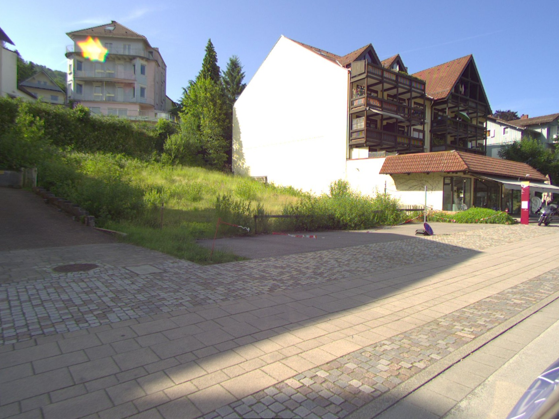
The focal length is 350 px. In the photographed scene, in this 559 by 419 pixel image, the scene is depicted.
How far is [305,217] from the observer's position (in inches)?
636

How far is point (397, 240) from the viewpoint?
40.0ft

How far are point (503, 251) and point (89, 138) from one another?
36.0 m

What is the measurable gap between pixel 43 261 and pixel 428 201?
82.1 feet

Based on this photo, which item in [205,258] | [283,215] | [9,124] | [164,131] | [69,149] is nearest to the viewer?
[205,258]

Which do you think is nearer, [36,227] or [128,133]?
[36,227]

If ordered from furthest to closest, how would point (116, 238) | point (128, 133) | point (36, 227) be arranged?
1. point (128, 133)
2. point (36, 227)
3. point (116, 238)

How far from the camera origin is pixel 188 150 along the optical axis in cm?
4029

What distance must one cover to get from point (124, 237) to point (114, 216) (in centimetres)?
458

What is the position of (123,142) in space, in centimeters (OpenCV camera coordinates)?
(-1699, -705, 3729)

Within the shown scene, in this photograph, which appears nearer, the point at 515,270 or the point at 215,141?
the point at 515,270

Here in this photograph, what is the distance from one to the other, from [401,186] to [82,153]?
93.1ft

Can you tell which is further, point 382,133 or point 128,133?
point 128,133

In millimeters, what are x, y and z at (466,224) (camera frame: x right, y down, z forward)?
(10371, 813, 19561)

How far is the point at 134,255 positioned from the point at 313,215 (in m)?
9.73

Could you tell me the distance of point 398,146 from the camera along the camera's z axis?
3359cm

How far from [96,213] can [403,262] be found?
1042 cm

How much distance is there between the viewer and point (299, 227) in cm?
1643

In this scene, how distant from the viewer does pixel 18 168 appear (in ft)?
71.3

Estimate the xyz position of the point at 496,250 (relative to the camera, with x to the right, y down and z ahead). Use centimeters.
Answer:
(676, 121, 1099)

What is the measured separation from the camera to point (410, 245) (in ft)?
37.0

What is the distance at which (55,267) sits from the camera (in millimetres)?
6614

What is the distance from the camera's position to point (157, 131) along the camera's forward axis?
134 ft
